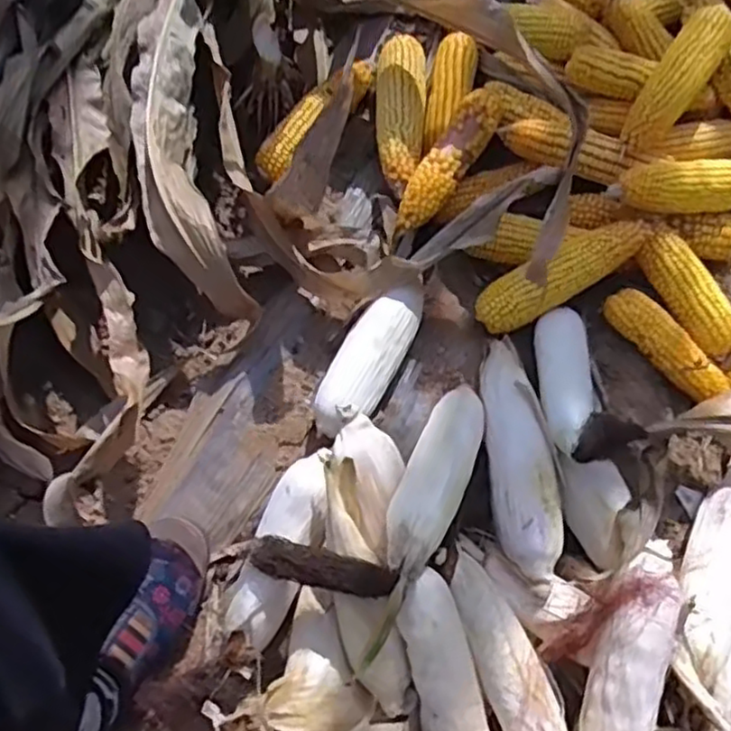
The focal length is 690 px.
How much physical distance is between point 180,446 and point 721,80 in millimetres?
708

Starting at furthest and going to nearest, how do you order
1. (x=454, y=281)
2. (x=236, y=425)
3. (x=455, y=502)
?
(x=454, y=281), (x=236, y=425), (x=455, y=502)

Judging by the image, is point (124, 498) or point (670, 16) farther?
point (670, 16)

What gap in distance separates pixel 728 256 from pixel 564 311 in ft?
0.650

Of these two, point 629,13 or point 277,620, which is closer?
point 277,620

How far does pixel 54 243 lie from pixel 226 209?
0.225 meters

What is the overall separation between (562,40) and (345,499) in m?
0.567

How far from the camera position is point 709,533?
62.3 centimetres

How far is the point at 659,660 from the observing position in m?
0.534

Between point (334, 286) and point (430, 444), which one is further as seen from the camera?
point (334, 286)

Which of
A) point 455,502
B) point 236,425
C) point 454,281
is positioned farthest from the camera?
point 454,281

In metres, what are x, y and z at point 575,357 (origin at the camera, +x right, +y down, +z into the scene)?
(0.202, -0.007, 0.660)

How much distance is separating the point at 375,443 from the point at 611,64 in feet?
1.627

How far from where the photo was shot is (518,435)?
0.623 metres

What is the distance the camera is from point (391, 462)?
614mm

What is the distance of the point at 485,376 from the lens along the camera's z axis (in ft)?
2.260

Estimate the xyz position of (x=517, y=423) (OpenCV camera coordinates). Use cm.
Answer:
(13.9, 5.3, 62.8)

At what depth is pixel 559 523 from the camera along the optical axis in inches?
24.05

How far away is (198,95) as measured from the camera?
2.459 feet

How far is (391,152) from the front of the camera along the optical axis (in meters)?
0.743

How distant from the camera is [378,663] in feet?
1.888

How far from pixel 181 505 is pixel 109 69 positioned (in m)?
0.470

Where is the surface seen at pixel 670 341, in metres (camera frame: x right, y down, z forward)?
(0.302, -0.024, 0.679)
